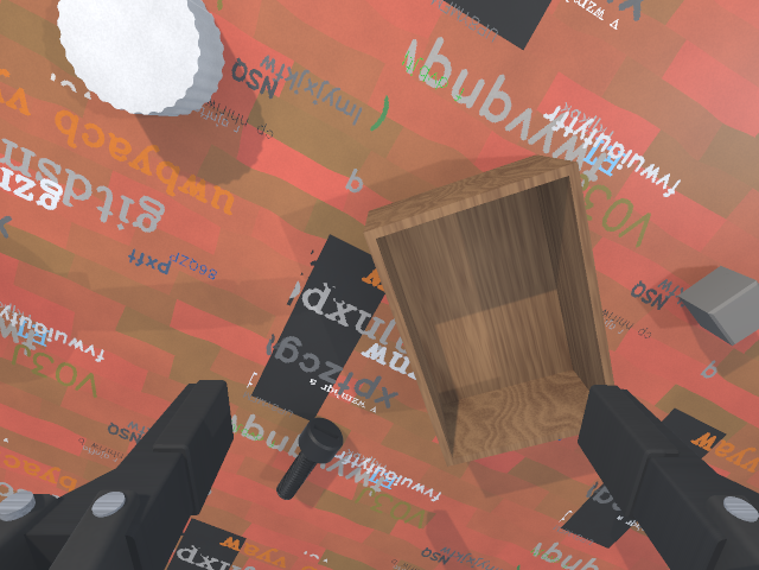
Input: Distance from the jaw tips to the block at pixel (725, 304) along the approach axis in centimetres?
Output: 8 centimetres.
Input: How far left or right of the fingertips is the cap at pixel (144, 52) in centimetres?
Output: Left by 9 centimetres.
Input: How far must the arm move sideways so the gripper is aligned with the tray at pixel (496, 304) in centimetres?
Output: Right by 5 centimetres.
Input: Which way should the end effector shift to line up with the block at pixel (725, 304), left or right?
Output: Right.
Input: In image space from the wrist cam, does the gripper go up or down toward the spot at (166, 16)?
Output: Up.
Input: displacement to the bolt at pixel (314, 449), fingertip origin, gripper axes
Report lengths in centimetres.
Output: Left by 4 centimetres, down by 9 centimetres and forward by 9 centimetres.
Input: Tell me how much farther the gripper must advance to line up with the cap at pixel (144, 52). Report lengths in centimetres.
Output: 9 centimetres.
